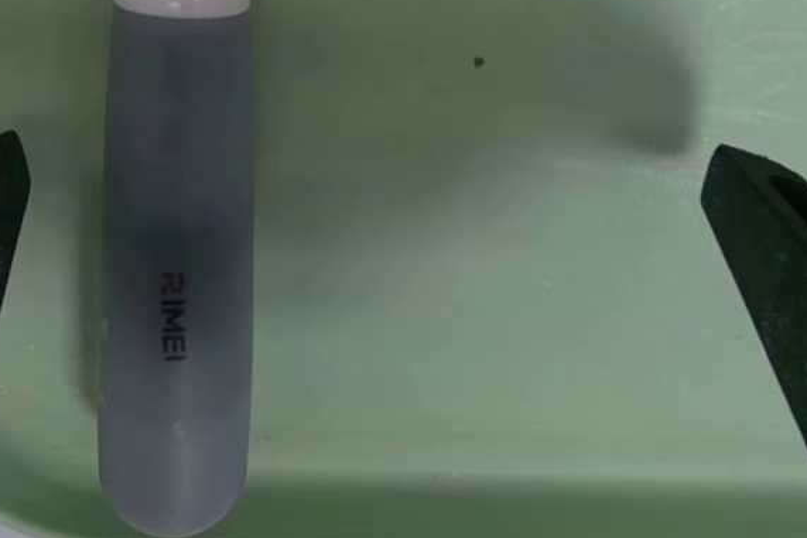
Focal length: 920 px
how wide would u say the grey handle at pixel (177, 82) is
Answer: Edge to edge, the grey handle at pixel (177, 82) spans 2.1 cm.
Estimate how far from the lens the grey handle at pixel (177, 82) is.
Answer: The grey handle at pixel (177, 82) sits 11.5 cm from the camera.
